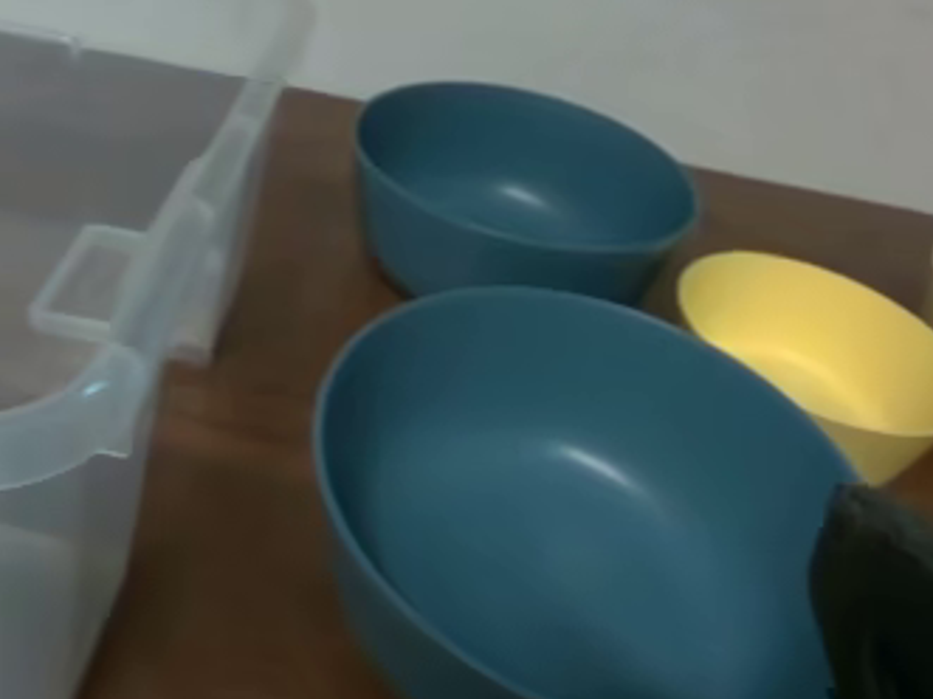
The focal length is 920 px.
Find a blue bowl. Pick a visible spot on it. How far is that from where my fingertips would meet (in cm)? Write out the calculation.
Where the fingertips would meet: at (362, 554), depth ≈ 9.5 cm
Blue bowl: at (520, 195), depth ≈ 50.5 cm
Ahead = object depth - fingertip depth = 50.5 - 9.5 = 41.0 cm
Right of the fingertips ≈ 8.6 cm
Down from the fingertips ≈ -4.8 cm
Distance = √(ahead² + right² + down²) = √(41.0² + 8.6² + (-4.8)²) = 42.2 cm
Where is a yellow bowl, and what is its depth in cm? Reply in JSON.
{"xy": [796, 319], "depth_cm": 42.9}
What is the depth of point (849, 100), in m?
0.575
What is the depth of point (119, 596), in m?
0.276
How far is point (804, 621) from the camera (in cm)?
27.6
